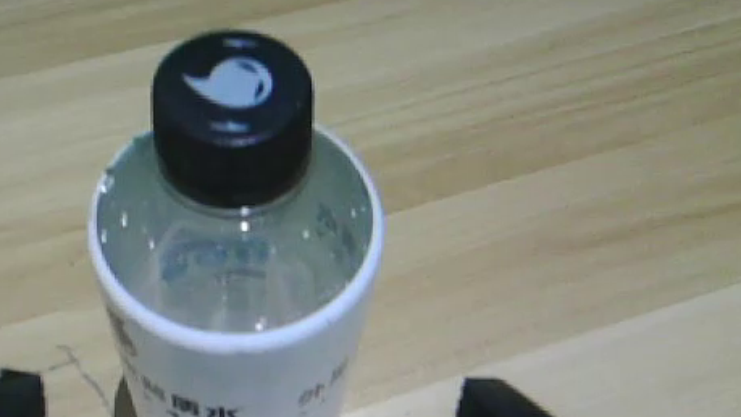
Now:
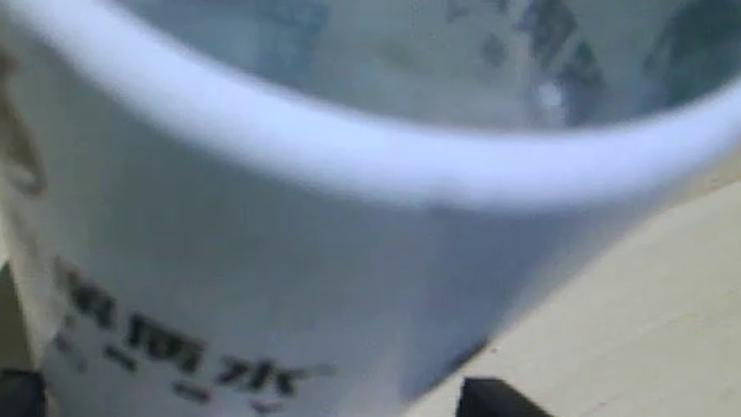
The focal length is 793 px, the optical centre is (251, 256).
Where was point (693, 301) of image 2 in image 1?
[634, 379]
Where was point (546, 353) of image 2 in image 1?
hidden
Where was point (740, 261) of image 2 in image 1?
[677, 352]
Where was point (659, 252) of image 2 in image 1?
[612, 344]
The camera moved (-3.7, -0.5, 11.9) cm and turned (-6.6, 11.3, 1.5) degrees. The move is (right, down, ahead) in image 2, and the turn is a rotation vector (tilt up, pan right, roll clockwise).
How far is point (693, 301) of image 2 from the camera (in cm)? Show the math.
In image 1: (634, 379)
Lens distortion: small
Corrected for the turn = (634, 379) rotated by (6.6, -11.3, -1.5) degrees = (455, 274)
Shift in x = 455 - 693 = -238 px
Pixels from centre = 455 - 251 = 204 px
Depth = (focal length * move right - pixels from centre * move ahead) / shift = (793 * (-3.7) - 204 * 11.9) / (-238) = (-2934.1 - 2427.6) / (-238) = -5361.7 / (-238) = 22.5 cm
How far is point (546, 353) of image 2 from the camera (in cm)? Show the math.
In image 1: hidden, so can't triangulate
Depth: about 21.0 cm
